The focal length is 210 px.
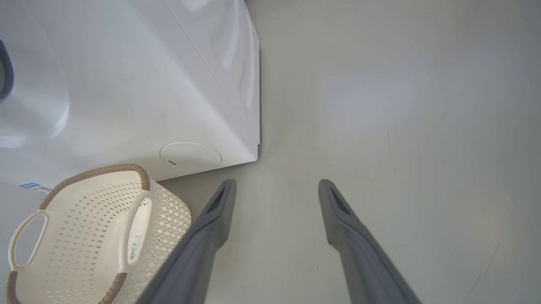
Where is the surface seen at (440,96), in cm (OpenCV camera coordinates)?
(30.0, -9.6, 35.5)

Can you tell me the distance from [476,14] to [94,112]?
2.356 feet

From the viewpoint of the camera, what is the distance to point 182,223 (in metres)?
0.36

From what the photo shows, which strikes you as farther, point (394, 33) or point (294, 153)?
point (394, 33)

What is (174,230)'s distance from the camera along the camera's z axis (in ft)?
1.12

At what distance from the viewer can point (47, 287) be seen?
0.35 meters

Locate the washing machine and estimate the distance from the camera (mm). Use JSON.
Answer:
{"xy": [127, 84], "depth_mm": 230}

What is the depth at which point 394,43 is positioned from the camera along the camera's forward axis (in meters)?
0.44

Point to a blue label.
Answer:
[32, 185]

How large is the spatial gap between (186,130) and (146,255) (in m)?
0.18

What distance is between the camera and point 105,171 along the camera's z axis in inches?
14.17

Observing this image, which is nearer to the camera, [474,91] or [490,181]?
[490,181]

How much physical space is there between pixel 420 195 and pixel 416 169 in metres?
0.04

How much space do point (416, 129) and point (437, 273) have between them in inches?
8.54

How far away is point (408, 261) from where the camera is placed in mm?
271

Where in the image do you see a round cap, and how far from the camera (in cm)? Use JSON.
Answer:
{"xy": [191, 154], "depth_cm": 36.7}

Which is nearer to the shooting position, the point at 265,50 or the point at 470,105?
the point at 470,105

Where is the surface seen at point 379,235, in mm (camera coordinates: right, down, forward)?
(158, 124, 296)

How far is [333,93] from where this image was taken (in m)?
0.44

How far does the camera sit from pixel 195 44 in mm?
252
